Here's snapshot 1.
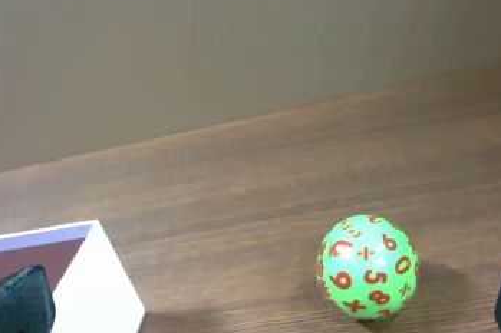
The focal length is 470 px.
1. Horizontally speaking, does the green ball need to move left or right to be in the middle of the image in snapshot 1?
left
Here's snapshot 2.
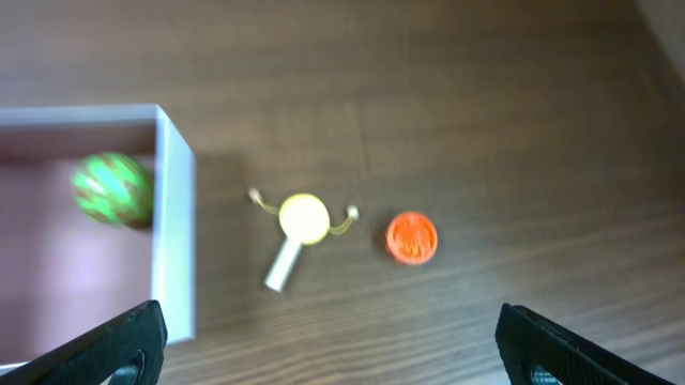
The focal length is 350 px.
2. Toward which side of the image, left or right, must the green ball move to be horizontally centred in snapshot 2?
right
